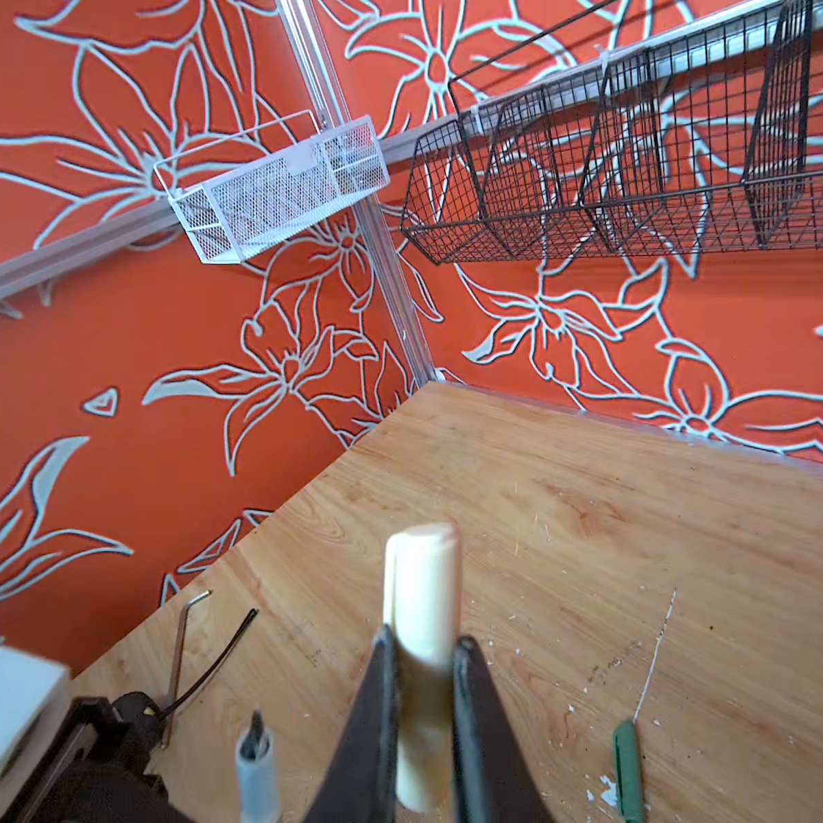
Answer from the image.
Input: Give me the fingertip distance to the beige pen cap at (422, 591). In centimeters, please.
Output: 2.0
